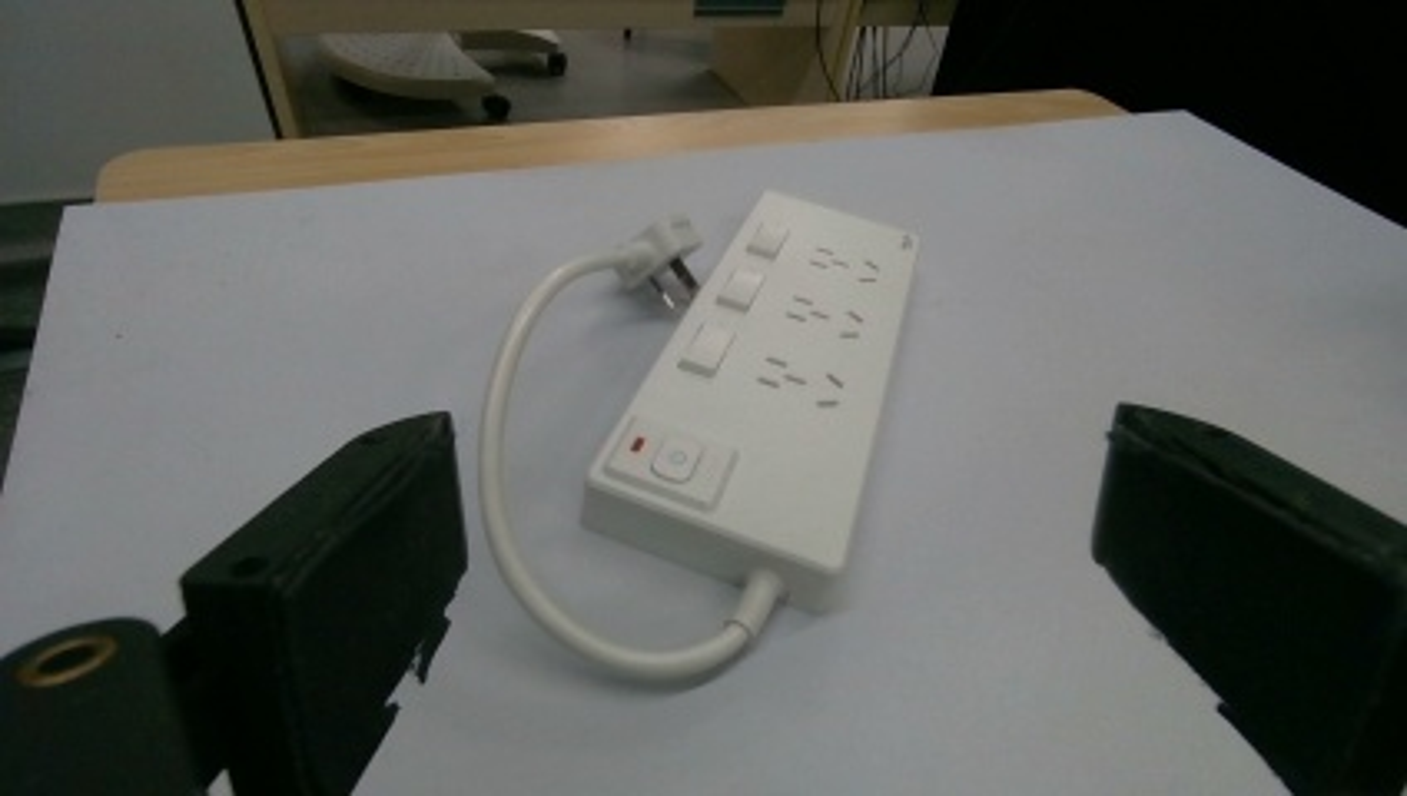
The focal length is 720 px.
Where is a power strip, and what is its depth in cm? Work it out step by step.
Location: (764, 376)
Opposite edges: (660, 352), (877, 426)
Span in the image = √((877 - 660)² + (426 - 352)²) = 229 px
Actual span ≈ 8.5 cm
Depth = focal length × actual span / span in the image = 720 × 8.5 / 229 = 26.7 cm
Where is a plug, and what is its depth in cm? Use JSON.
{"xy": [662, 263], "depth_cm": 31.1}
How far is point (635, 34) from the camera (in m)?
2.286
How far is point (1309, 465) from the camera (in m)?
0.319
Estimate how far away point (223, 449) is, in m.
0.244
